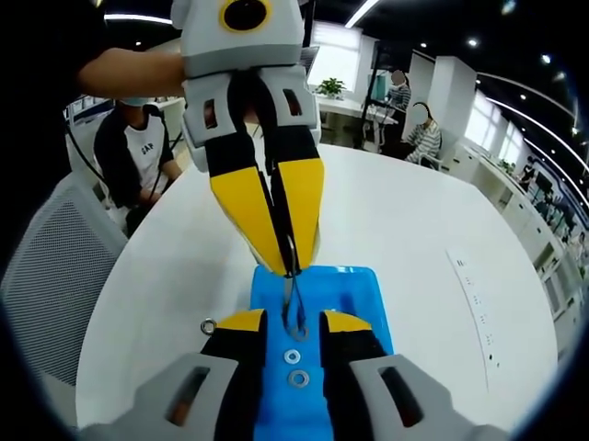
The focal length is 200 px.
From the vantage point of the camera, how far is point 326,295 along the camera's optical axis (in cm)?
21.3

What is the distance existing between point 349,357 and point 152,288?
9.58 inches

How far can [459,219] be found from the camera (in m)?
0.395

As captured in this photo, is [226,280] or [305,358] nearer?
[305,358]

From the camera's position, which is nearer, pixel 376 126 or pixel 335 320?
pixel 335 320

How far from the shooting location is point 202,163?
8.4 centimetres

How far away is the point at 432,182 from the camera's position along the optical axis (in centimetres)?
54.2

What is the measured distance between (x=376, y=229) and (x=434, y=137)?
1.880 m

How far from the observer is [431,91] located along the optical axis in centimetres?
258.4

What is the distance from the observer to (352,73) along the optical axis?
296.9 centimetres

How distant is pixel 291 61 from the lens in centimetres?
9.7

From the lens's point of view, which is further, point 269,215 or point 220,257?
point 220,257

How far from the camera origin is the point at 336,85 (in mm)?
2352

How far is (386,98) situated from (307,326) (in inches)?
71.16

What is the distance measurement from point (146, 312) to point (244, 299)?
0.129 m

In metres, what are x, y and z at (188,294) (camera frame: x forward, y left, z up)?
(0.196, 0.129, -0.084)

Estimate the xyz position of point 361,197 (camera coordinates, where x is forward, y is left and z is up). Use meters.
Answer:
(0.393, -0.137, 0.058)

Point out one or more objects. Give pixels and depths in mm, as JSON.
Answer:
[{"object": "container", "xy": [359, 294], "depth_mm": 199}]
